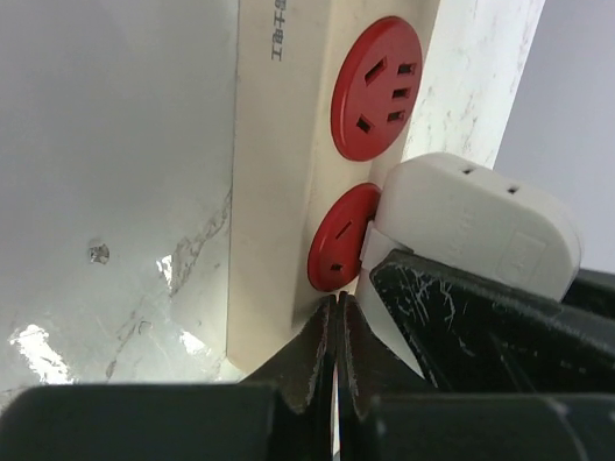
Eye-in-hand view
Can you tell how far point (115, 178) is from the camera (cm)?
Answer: 10.4 centimeters
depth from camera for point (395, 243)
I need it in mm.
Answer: 133 millimeters
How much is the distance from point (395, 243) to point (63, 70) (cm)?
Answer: 9.0 centimeters
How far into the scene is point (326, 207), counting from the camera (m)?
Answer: 0.125 meters
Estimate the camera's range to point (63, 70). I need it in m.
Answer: 0.087 meters
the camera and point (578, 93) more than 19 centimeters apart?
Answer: yes
